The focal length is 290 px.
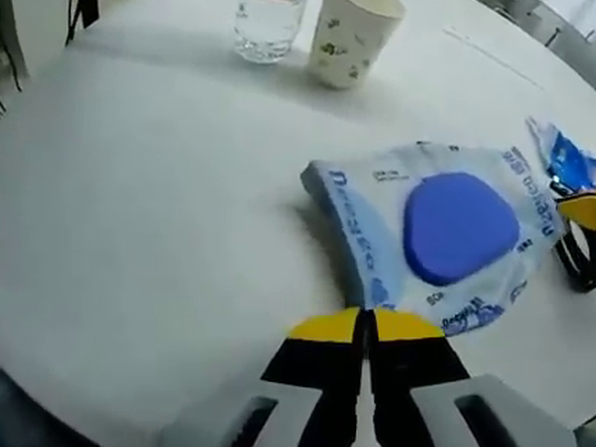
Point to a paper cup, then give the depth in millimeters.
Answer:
[351,32], 172 millimeters

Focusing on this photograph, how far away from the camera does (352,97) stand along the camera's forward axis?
0.747ft

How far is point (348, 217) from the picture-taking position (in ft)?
0.515

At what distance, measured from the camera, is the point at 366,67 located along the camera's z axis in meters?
0.206

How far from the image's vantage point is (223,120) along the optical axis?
0.192 meters

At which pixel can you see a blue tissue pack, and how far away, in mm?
[564, 154], 261 mm

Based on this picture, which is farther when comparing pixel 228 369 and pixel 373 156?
pixel 373 156

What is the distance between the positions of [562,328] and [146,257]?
0.302m

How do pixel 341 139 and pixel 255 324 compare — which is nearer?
pixel 255 324

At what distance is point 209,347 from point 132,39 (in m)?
0.275

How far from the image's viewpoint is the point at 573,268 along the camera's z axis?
0.586ft

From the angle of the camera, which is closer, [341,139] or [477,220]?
[477,220]

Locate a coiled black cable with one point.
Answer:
(584, 254)

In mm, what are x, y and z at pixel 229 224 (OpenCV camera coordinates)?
(-38, 1, 161)

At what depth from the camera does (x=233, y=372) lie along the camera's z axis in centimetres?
12.8

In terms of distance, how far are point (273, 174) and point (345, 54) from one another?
0.106 metres

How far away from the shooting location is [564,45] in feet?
3.048

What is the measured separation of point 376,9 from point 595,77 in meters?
1.900

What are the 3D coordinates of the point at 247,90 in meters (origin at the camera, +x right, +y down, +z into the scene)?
(-0.043, -0.099, 0.209)

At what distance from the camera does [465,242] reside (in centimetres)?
16.5
